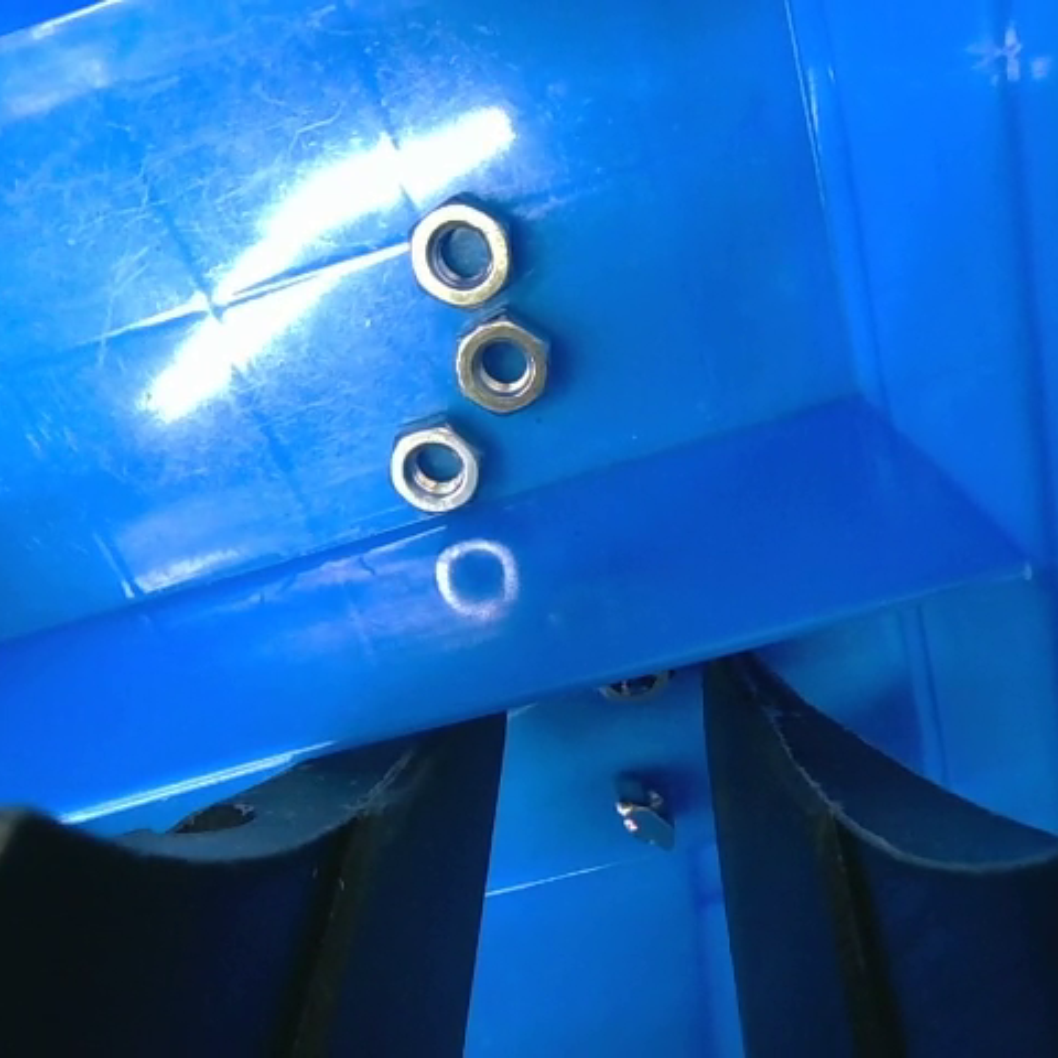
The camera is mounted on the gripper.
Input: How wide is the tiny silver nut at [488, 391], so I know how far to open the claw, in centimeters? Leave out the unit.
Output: 1.3
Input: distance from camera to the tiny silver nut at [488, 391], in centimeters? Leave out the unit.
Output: 12.7
